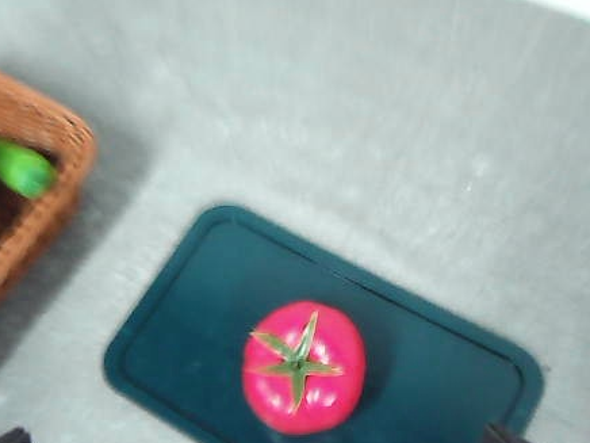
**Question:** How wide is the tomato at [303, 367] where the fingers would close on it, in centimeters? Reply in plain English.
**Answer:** The tomato at [303, 367] has a width of 7.2 cm.

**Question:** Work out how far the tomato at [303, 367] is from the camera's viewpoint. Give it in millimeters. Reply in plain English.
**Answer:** The distance from the camera to the tomato at [303, 367] is 350 mm.

